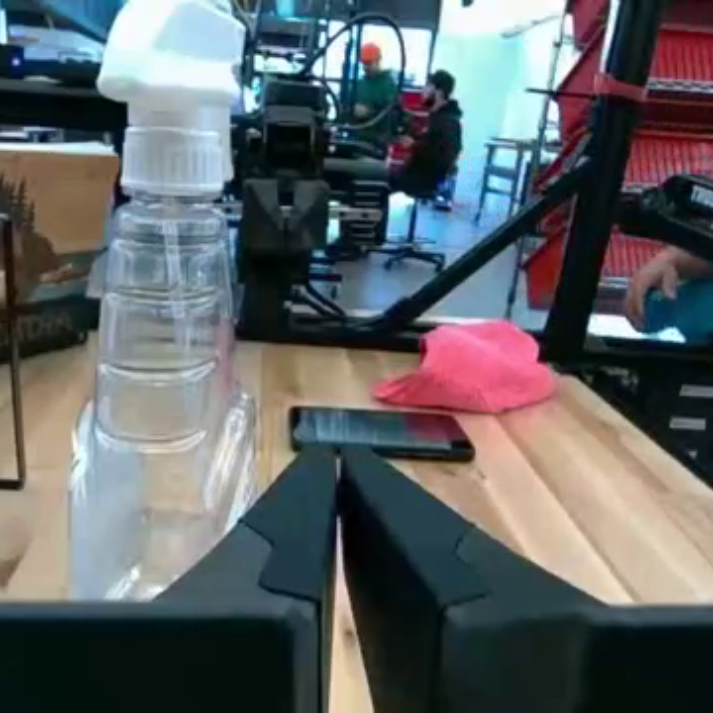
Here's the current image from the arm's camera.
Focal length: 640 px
Prompt: Right or left: which way to slide the gripper toward the bottle?
Response: left

Prompt: The bottle — depth in centimeters? Roughly is fine. Write numbers in words.
Response: nineteen centimetres

Prompt: wrist camera vertical offset from the gripper's centerline to the bottle
Give it in centimeters. Roughly is fine. Write numbers in words.
Response: up two centimetres

